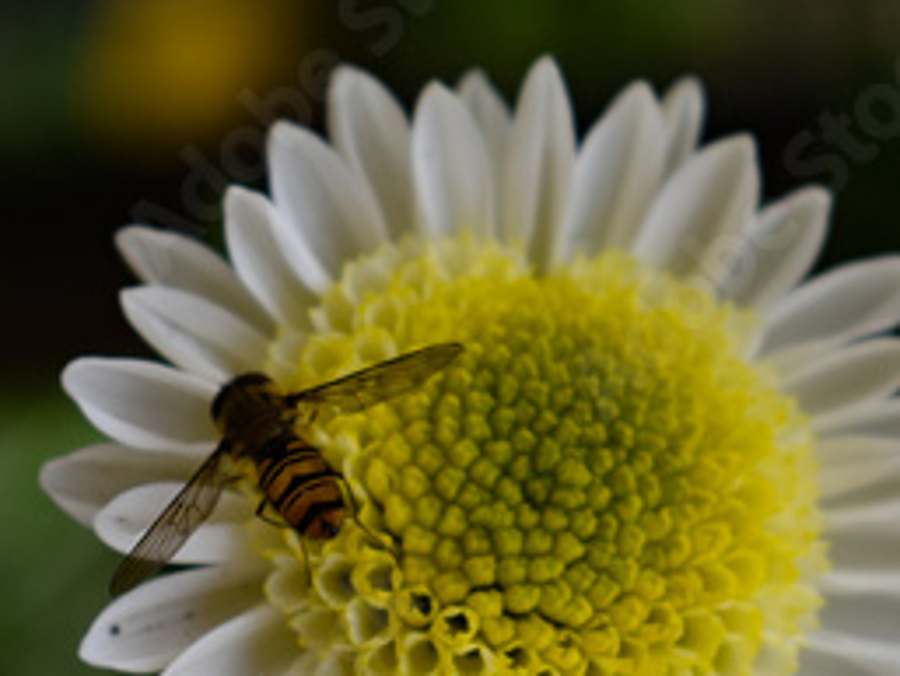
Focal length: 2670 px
Question: How long would a straight line from the white daisy flower at 544,516 to the hoverfly at 278,457 be?
Answer: It comes to 10 mm.

Question: Let me know the length of the hoverfly at 278,457.
Answer: It's 15 mm long.

